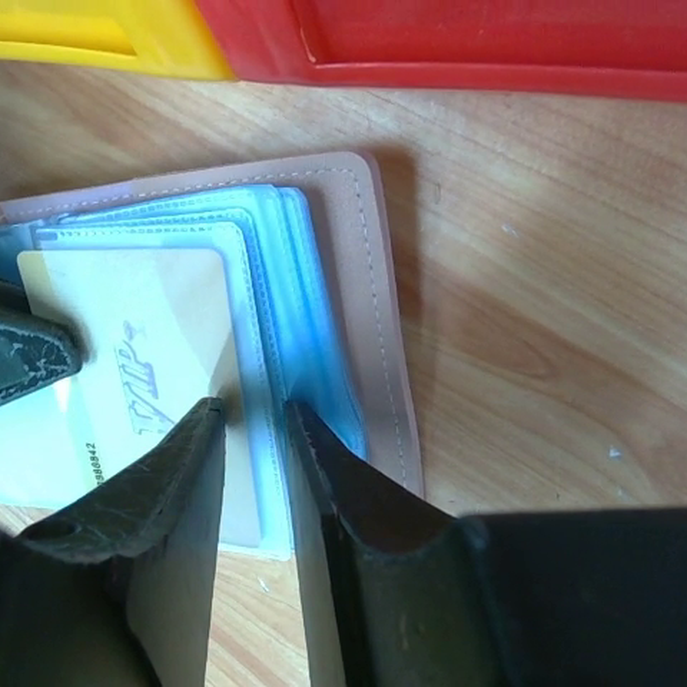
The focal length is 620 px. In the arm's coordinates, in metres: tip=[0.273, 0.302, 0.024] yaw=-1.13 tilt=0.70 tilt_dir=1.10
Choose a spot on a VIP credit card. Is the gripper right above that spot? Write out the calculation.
VIP credit card: pixel (140, 296)
Spot straight below the gripper: (238, 414)
Offset right in the picture ≈ -0.023 m
Offset up in the picture ≈ 0.028 m
Picture right, in the arm's axes = (cos(yaw), sin(yaw)) = (cos(-1.13), sin(-1.13)) = (0.427, -0.904)
Picture up, in the arm's axes = (-sin(yaw), cos(yaw)) = (0.904, 0.427)
Move = offset right × picture right + offset up × picture up = -0.023 × (0.427, -0.904) + 0.028 × (0.904, 0.427) = (0.015, 0.033) m
Target = tip + move = (0.273, 0.302) + (0.015, 0.033) = (0.288, 0.335) m
Length of the move = √(0.015² + 0.033²) = 0.036 m
Lined up (within 0.02 m)? 0.036 ≥ 0.02, so no
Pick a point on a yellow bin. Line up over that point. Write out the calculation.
Yellow bin: pixel (145, 36)
Spot straight below the gripper: (238, 414)
Offset right in the picture ≈ 0.002 m
Offset up in the picture ≈ 0.080 m
Picture right, in the arm's axes = (cos(yaw), sin(yaw)) = (cos(-1.13), sin(-1.13)) = (0.427, -0.904)
Picture up, in the arm's axes = (-sin(yaw), cos(yaw)) = (0.904, 0.427)
Move = offset right × picture right + offset up × picture up = 0.002 × (0.427, -0.904) + 0.080 × (0.904, 0.427) = (0.073, 0.032) m
Target = tip + move = (0.273, 0.302) + (0.073, 0.032) = (0.346, 0.334) m
Length of the move = √(0.073² + 0.032²) = 0.080 m
Lined up before the move (within 0.02 m)? 0.080 ≥ 0.02, so no
